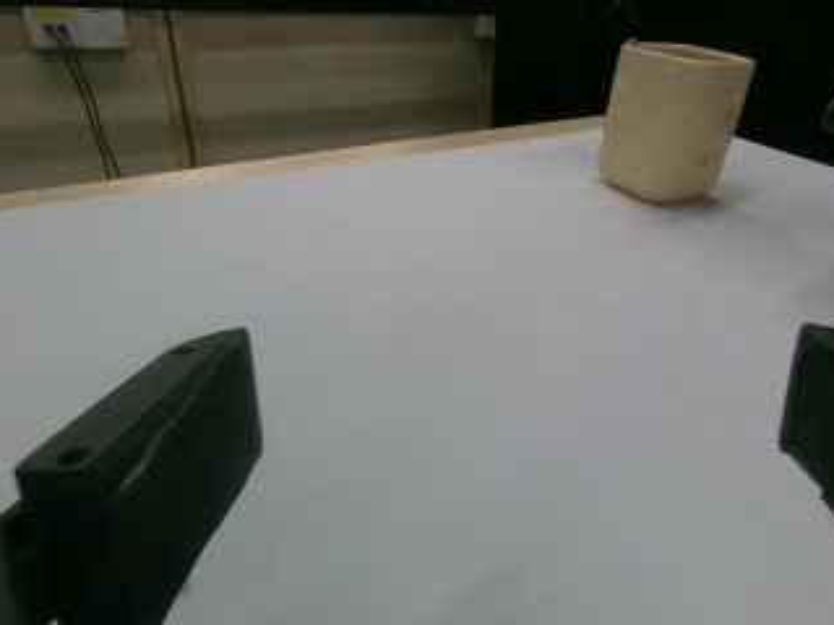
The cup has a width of 99 mm.
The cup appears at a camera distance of 400 mm.
